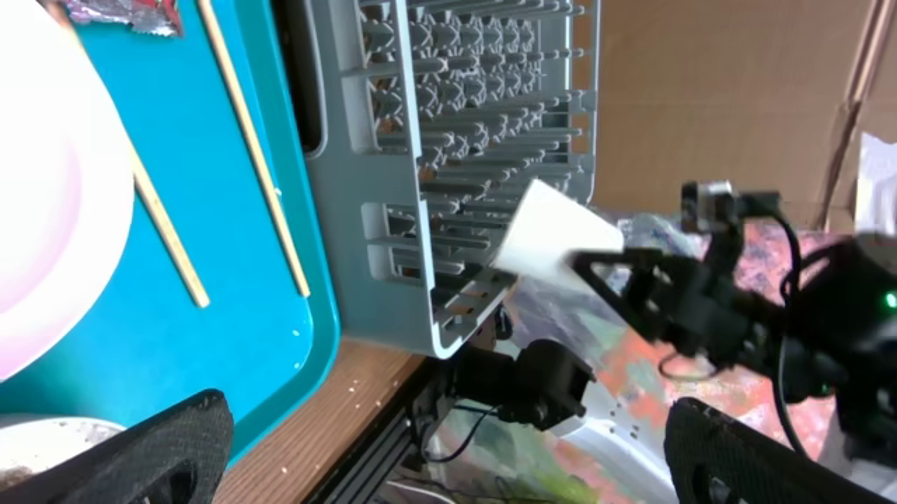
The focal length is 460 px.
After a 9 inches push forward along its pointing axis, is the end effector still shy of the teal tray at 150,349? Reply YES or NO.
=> NO
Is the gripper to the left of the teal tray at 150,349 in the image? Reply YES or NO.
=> NO
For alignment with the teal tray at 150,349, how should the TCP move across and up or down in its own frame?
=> 6.7 inches left, then 3.6 inches down
